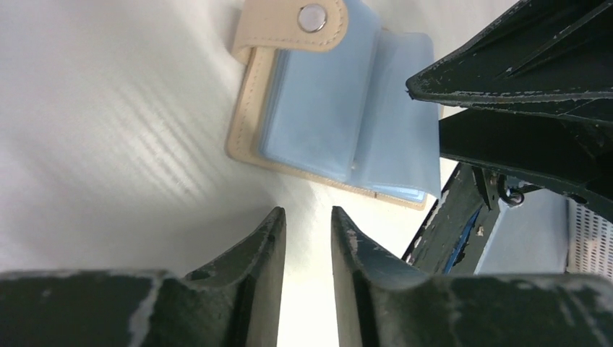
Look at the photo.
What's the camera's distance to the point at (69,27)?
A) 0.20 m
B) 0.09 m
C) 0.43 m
B
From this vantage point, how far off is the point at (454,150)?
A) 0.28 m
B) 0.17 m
B
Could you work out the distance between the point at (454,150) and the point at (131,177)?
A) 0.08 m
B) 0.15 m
B
